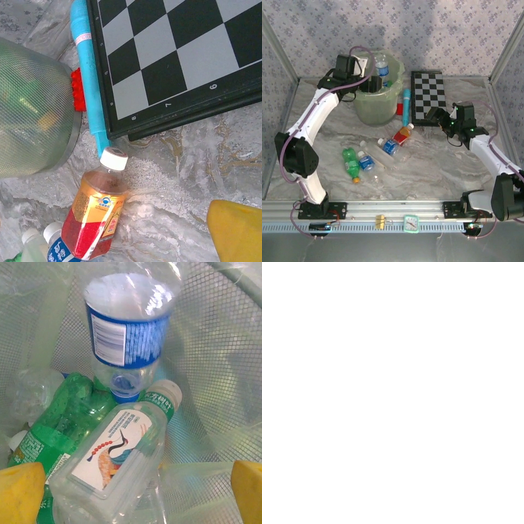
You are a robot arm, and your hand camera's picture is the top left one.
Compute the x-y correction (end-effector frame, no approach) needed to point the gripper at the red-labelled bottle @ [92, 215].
Left: 1.0 cm and down: 11.3 cm
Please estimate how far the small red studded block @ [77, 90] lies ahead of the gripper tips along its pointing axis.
25.1 cm
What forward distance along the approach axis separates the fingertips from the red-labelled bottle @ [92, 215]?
10.4 cm
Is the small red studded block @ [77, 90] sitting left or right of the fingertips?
Left
